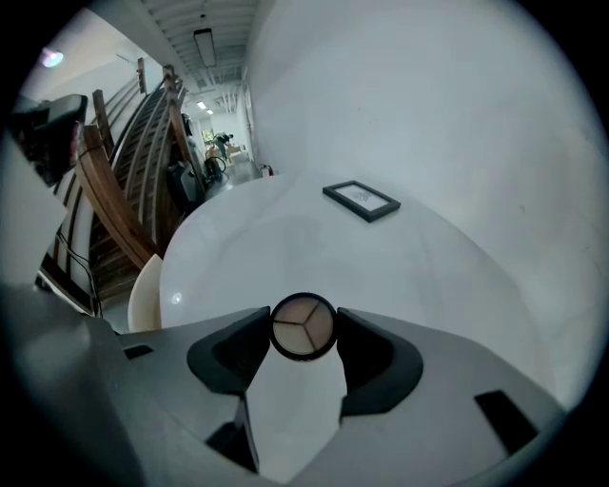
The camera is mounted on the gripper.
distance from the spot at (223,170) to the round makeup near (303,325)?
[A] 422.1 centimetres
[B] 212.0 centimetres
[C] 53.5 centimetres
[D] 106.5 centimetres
A

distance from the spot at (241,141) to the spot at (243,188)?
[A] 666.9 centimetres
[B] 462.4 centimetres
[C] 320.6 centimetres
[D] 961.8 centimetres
B

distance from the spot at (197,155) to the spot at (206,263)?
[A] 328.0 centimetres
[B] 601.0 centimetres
A

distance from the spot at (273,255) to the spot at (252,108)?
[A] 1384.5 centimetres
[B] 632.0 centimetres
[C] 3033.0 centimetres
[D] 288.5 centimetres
D

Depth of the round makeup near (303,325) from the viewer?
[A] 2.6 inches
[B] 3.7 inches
B

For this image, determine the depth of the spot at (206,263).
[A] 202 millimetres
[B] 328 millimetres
A

